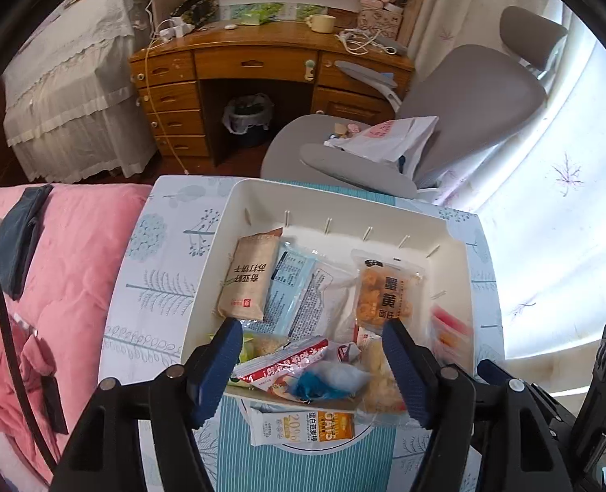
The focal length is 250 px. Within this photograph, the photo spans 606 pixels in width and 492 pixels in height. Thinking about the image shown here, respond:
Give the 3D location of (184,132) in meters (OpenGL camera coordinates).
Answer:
(-0.597, 0.578, -1.074)

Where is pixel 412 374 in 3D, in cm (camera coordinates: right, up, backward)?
(4.0, -4.6, -7.6)

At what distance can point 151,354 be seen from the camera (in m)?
0.273

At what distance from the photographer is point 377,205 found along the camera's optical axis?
1.016ft

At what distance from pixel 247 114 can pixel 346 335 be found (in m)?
1.289

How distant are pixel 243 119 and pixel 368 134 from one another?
0.836m

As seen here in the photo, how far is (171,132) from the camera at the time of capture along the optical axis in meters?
1.064

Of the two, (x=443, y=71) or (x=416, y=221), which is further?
(x=443, y=71)

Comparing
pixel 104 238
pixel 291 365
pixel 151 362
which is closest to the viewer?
pixel 291 365

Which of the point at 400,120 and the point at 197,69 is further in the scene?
the point at 197,69

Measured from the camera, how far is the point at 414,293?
0.308 meters

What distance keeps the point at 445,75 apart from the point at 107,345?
997mm

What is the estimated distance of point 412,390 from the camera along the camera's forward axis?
7.3 centimetres

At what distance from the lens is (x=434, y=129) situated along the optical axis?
0.520 metres

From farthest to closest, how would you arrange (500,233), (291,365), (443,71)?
(443,71), (500,233), (291,365)

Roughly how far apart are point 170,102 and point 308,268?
3.609 feet

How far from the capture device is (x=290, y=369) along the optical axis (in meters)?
0.204

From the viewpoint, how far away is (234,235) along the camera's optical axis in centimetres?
32.6

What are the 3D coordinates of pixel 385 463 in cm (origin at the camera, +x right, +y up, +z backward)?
(11.1, -29.2, -22.8)

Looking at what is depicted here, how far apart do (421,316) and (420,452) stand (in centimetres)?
21.3

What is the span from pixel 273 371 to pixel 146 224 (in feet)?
1.063

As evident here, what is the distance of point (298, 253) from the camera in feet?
1.088

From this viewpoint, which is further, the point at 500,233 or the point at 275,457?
the point at 500,233
